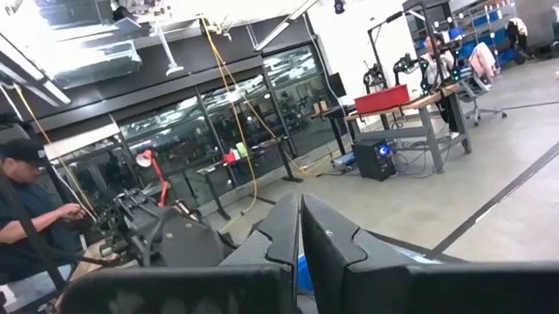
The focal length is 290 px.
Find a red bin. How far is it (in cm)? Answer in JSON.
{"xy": [385, 99], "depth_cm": 345.9}
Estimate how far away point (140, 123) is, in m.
4.830
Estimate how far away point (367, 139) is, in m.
3.850
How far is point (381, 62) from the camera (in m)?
4.095
